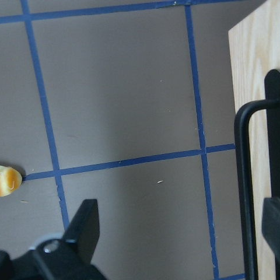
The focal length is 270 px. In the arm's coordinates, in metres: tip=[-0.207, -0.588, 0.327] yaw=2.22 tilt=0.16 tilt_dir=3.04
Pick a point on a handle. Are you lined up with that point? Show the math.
Handle: pixel (249, 175)
Spot straight below the gripper: (152, 146)
Offset right in the picture ≈ 0.055 m
Offset up in the picture ≈ 0.008 m, ignoring height (the point only appears below the landing spot because of the viewpoint)
Picture right, in the arm's axes = (cos(yaw), sin(yaw)) = (cos(2.22), sin(2.22)) = (-0.605, 0.797)
Picture up, in the arm's axes = (-sin(yaw), cos(yaw)) = (-0.797, -0.605)
Move = offset right × picture right + offset up × picture up = 0.055 × (-0.605, 0.797) + 0.008 × (-0.797, -0.605) = (-0.040, 0.039) m
Target = tip + move = (-0.207, -0.588) + (-0.040, 0.039) = (-0.247, -0.549) m
Distance to move = √((-0.040)² + 0.039²) = 0.056 m
Lined up (within 0.02 m)? 0.056 ≥ 0.02, so no
